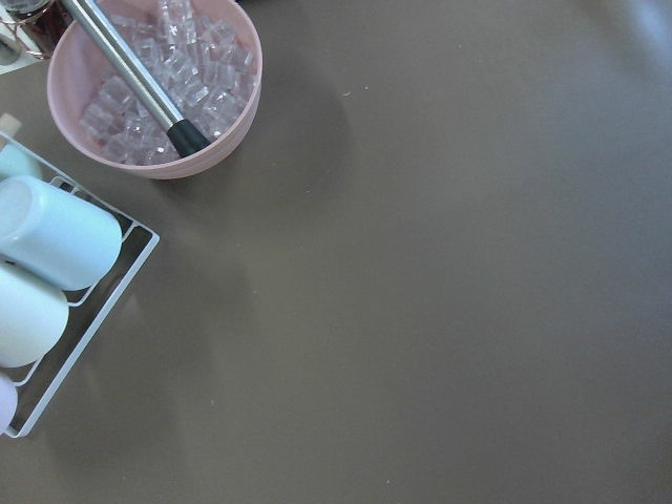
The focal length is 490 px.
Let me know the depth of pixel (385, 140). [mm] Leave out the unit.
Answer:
531
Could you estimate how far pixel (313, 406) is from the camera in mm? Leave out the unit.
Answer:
467
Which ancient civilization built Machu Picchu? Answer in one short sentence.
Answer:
The Inca built Machu Picchu in the 15th century.
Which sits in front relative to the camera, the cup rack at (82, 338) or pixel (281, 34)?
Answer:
cup rack at (82, 338)
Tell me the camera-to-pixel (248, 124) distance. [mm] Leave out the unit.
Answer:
481
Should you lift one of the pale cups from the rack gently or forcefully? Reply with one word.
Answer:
Gently
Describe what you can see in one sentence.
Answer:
A pink bowl of clear, ice-like pieces with a metal rod resting in it sits on a dark grey-brown surface, near a white wire rack holding pale cups.
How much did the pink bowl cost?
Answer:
I can't tell the bowl's price from what I see.
